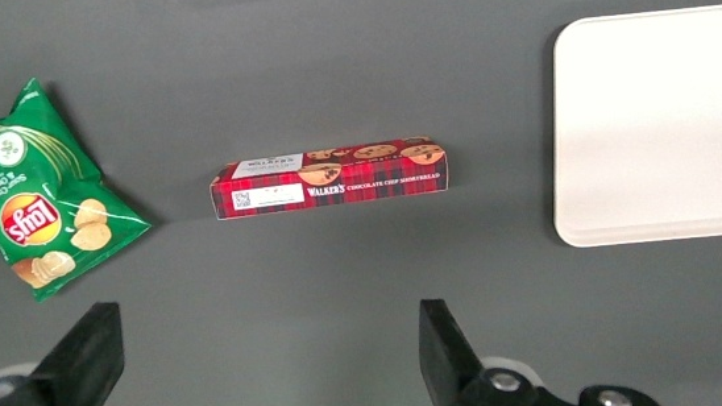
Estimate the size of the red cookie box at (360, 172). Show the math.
Actual span ≈ 23.7 cm
Opposite edges: (211, 192), (446, 161)
Span in the image = √((446 − 211)² + (192 − 161)²) = 237 px
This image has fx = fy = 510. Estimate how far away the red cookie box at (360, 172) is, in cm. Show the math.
Distance = focal length × actual span / span in the image = 510 × 23.7 / 237 = 51.0 cm
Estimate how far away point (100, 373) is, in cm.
13.4
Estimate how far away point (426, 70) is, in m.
0.575
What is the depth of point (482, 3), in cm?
55.9
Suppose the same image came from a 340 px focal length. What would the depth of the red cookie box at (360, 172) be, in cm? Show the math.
Distance = focal length × actual span / span in the image = 340 × 23.7 / 237 = 34.0 cm
